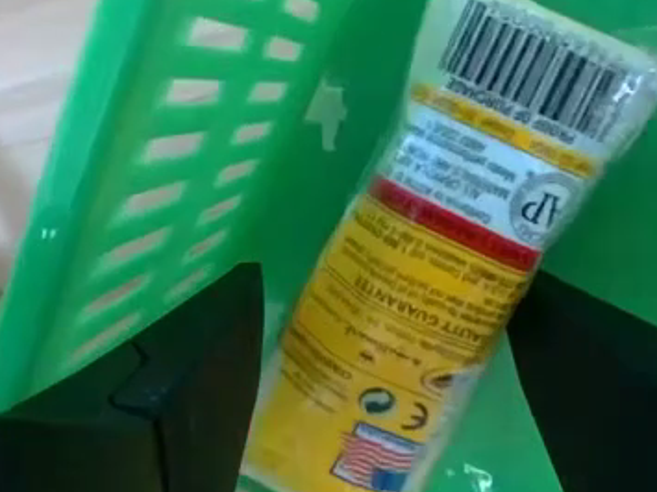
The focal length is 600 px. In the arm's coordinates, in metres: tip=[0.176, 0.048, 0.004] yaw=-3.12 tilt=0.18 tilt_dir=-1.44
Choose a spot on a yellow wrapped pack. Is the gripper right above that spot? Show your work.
Yellow wrapped pack: at (472, 206)
Going straight down, the gripper lands at: (381, 295)
Gap right in the image ≈ 0.010 m
Gap up in the image ≈ 0.021 m
Image right, in the arm's axes = (cos(yaw), sin(yaw)) = (cos(-3.12), sin(-3.12)) = (-1.000, -0.022)
Image up, in the arm's axes = (-sin(yaw), cos(yaw)) = (0.022, -1.000)
Move = gap right × image right + gap up × image up = 0.010 × (-1.000, -0.022) + 0.021 × (0.022, -1.000) = (-0.010, -0.021) m
New position = tip + move = (0.176, 0.048) + (-0.010, -0.021) = (0.166, 0.027) m
Distance to move = √((-0.010)² + (-0.021)²) = 0.023 m
Lined up (within 0.02 m)? 0.023 ≥ 0.02, so no
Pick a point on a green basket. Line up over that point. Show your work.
Green basket: at (193, 132)
Going straight down, the gripper lands at: (381, 295)
Gap right in the image ≈ -0.026 m
Gap up in the image ≈ 0.032 m
Image right, in the arm's axes = (cos(yaw), sin(yaw)) = (cos(-3.12), sin(-3.12)) = (-1.000, -0.022)
Image up, in the arm's axes = (-sin(yaw), cos(yaw)) = (0.022, -1.000)
Move = gap right × image right + gap up × image up = -0.026 × (-1.000, -0.022) + 0.032 × (0.022, -1.000) = (0.027, -0.031) m
New position = tip + move = (0.176, 0.048) + (0.027, -0.031) = (0.203, 0.017) m
Distance to move = √(0.027² + (-0.031)²) = 0.041 m
Already lined up (within 0.02 m)? 0.041 ≥ 0.02, so no
